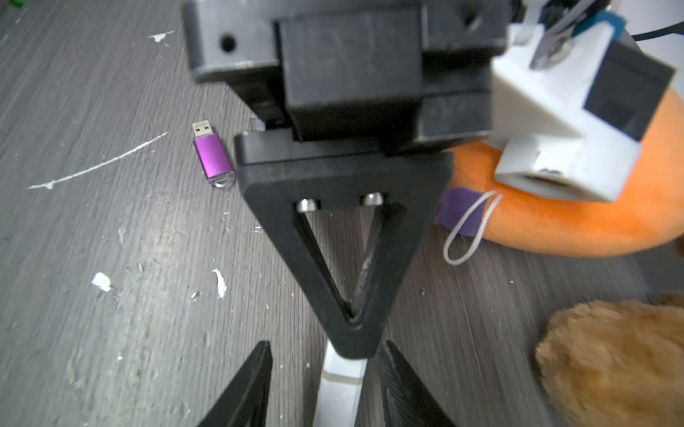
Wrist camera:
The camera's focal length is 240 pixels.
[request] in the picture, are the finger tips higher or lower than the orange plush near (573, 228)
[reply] The finger tips are lower in the picture.
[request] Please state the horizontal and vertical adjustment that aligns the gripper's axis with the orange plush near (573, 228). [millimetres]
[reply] Slide 114 millimetres to the right and 32 millimetres up.
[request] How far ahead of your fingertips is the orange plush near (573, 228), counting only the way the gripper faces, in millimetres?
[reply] 36 millimetres forward.
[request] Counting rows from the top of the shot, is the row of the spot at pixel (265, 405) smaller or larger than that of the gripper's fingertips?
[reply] The row number is larger for the spot at pixel (265, 405).
